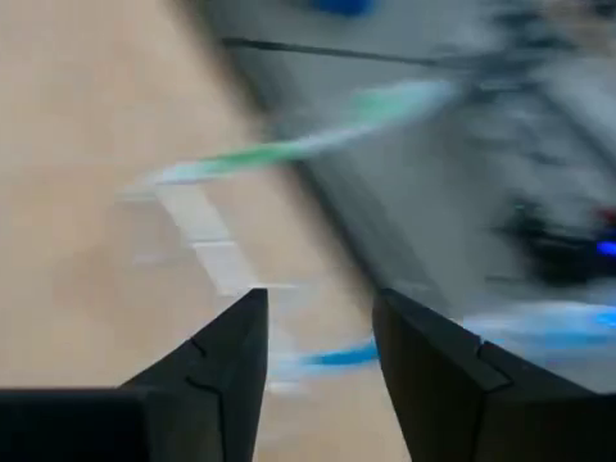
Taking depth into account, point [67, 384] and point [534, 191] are 2.356 meters apart.
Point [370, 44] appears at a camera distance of 2.675 meters.
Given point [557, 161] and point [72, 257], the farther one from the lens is point [557, 161].
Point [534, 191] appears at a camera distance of 2.170 meters.
